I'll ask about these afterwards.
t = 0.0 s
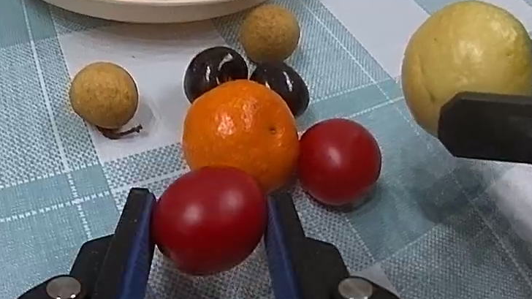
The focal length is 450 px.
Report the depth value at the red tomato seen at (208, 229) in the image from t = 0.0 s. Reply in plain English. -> Depth: 10.5 centimeters.
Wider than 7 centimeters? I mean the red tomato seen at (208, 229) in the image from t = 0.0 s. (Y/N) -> N.
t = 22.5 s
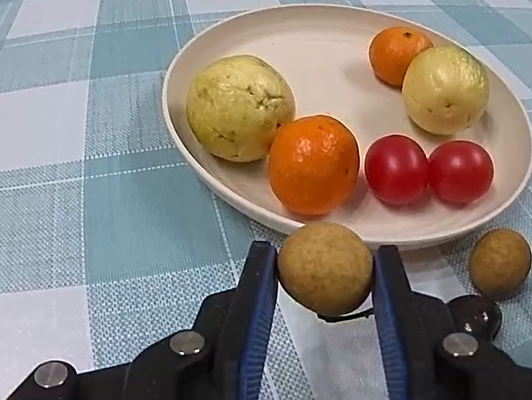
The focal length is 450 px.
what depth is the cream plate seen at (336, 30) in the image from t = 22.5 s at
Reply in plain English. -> It's roughly 30.7 centimeters from the lens.
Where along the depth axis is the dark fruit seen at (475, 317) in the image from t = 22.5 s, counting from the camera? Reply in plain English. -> Roughly 14.5 centimeters.
